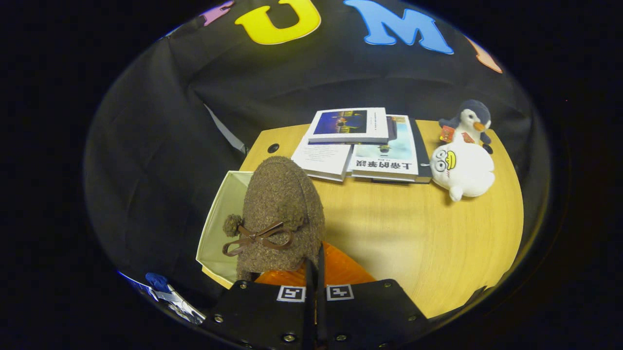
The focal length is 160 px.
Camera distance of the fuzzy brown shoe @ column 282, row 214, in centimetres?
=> Looks like 11.6 cm.
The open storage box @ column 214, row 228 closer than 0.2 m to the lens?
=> No
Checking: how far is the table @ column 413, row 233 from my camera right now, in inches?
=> I'd estimate 11.9 in.
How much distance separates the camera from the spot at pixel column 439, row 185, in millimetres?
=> About 334 mm.
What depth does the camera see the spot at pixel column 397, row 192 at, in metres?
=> That's 0.372 m.
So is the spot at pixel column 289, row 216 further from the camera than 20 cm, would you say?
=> No
